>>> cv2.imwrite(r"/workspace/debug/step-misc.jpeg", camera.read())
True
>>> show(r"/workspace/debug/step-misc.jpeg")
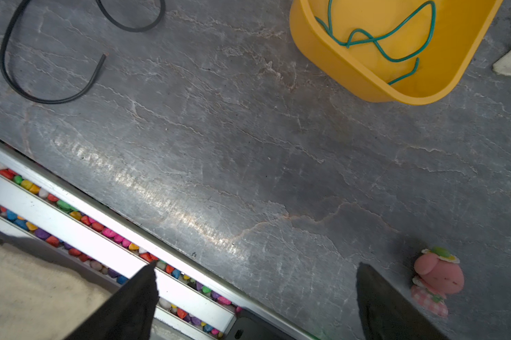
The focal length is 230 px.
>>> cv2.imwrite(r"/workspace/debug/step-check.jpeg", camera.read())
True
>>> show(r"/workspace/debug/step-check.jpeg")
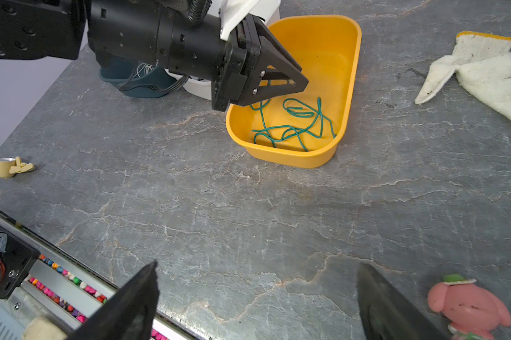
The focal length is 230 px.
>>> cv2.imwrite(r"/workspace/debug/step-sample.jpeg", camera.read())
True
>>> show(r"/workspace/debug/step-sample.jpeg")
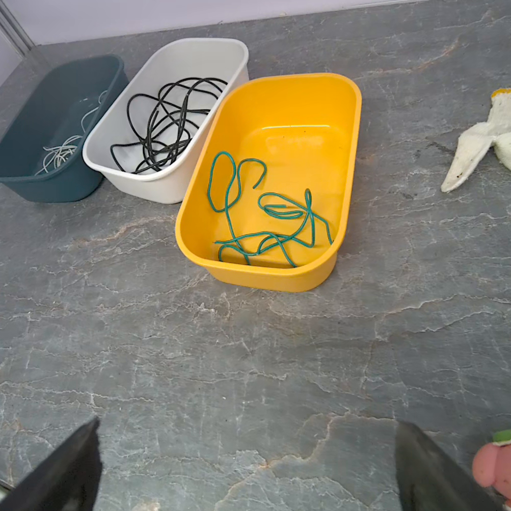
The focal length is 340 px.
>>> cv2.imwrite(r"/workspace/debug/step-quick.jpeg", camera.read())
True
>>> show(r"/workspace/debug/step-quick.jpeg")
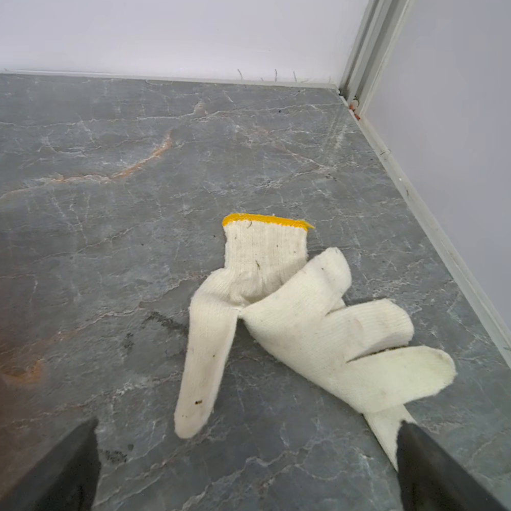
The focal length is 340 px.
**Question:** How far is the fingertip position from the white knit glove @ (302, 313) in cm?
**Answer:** 12.2

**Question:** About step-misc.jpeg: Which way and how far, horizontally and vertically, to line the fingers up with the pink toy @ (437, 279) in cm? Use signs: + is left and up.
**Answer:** -18.8, -13.6

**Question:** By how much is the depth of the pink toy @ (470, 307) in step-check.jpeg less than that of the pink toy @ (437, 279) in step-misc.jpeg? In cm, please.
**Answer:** 4.1

